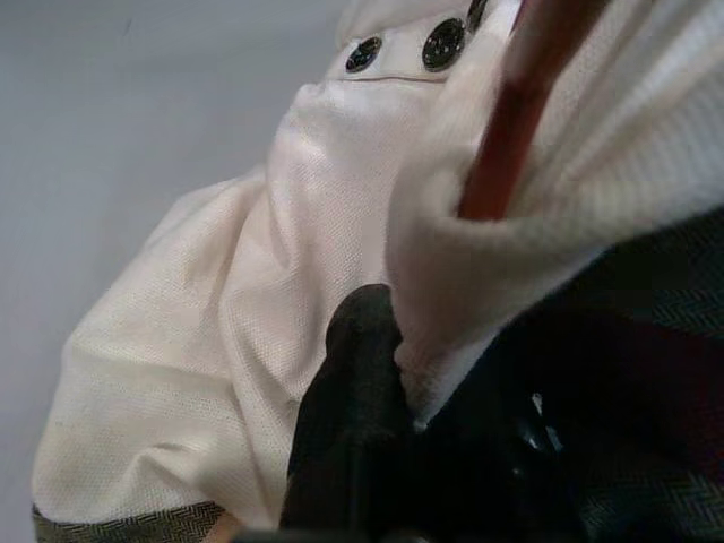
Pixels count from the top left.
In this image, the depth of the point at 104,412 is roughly 0.10 m.
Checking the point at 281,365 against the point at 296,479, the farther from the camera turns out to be the point at 281,365.
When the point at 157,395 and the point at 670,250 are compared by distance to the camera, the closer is the point at 670,250.
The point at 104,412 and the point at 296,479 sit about 0.07 m from each other.
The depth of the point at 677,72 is 0.06 m.
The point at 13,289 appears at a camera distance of 0.20 m.
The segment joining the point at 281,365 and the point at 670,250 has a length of 0.08 m.
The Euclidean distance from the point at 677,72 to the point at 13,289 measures 0.24 m.
